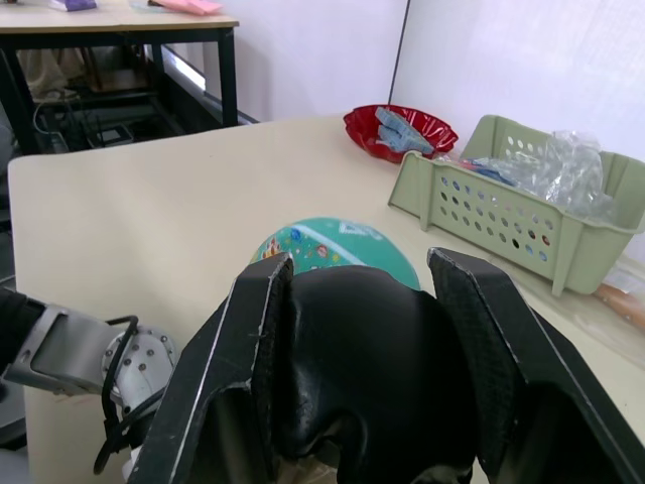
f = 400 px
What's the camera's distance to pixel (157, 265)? Its depth is about 515 millimetres.
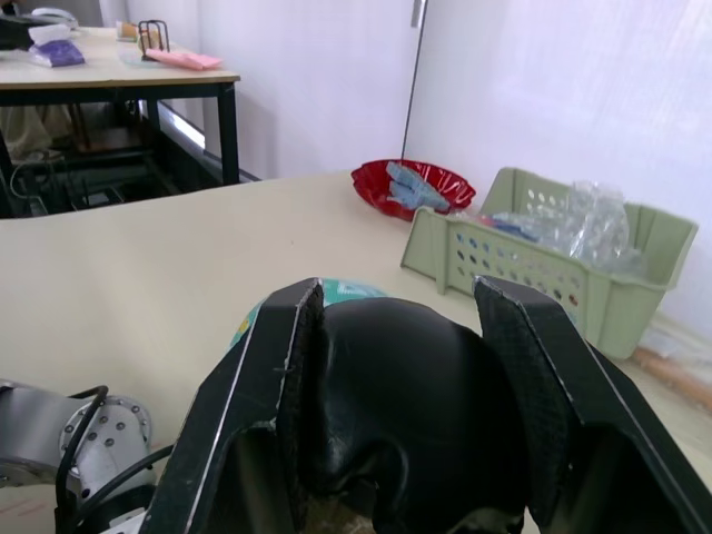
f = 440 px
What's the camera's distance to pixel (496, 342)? Its depth is about 83 millimetres.
